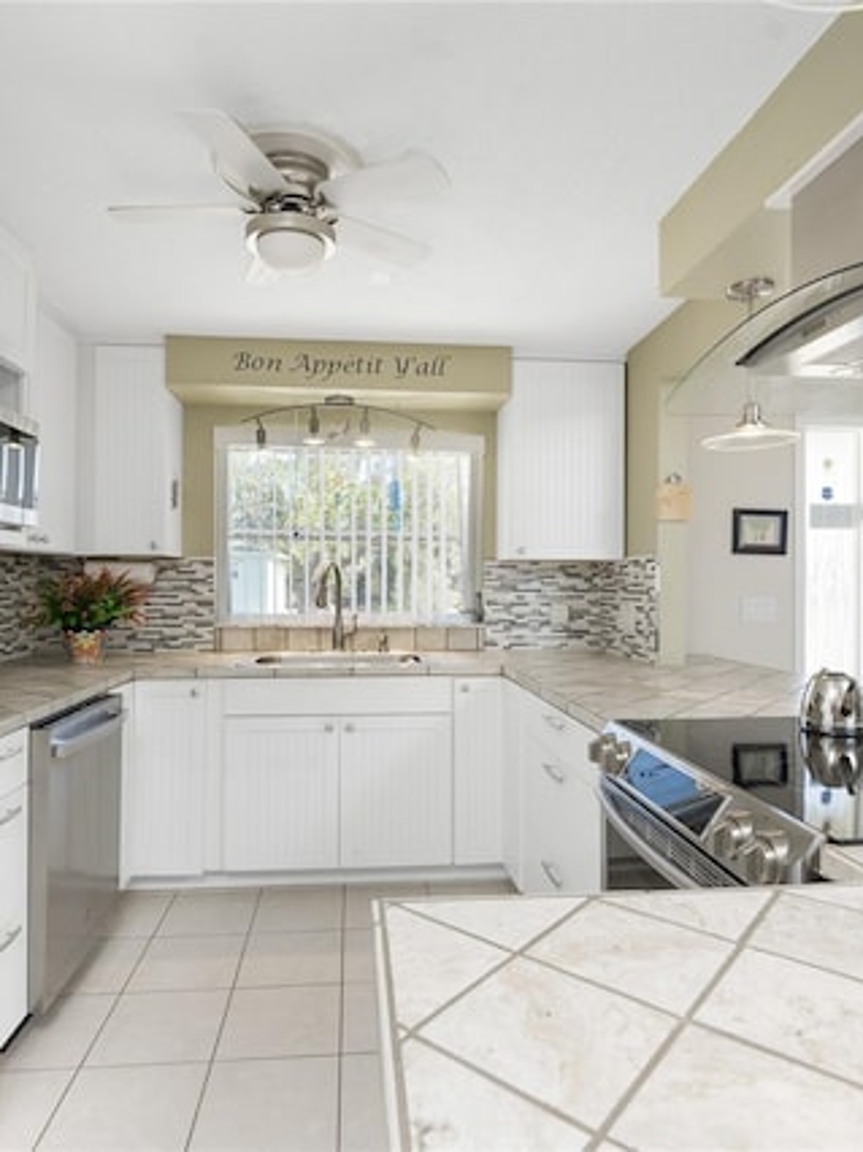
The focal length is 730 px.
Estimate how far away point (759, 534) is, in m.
3.34
